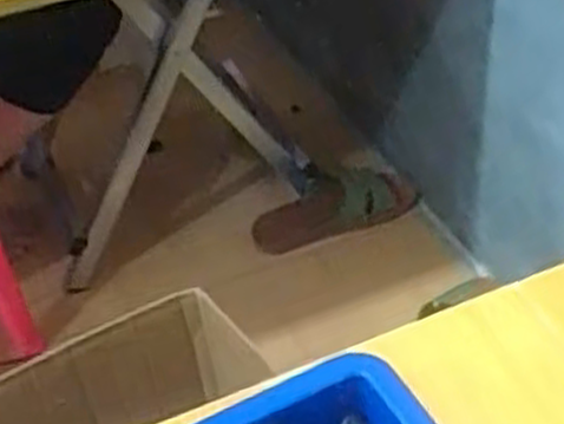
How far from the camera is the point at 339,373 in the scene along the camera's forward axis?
372 millimetres

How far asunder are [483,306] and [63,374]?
1.487ft

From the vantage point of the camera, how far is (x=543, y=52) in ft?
3.013

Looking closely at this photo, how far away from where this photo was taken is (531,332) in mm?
470

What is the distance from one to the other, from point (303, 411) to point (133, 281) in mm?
849

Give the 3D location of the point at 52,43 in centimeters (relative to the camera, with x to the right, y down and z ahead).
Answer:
(-20.5, -15.1, 83.3)

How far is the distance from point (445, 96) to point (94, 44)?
1.597 feet

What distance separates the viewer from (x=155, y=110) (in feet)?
3.569

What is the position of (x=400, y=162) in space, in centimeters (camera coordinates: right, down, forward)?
(16.8, -7.0, 131.8)

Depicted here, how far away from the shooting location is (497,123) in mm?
1071

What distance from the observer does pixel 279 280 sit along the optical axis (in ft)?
4.062

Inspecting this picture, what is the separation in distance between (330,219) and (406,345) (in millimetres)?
791

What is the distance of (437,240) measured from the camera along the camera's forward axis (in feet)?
4.118

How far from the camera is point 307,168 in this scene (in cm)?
123.4

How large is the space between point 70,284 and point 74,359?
38.2 cm

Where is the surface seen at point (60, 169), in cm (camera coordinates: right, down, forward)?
(-31.5, -6.1, 133.1)

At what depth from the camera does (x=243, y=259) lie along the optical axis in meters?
1.218
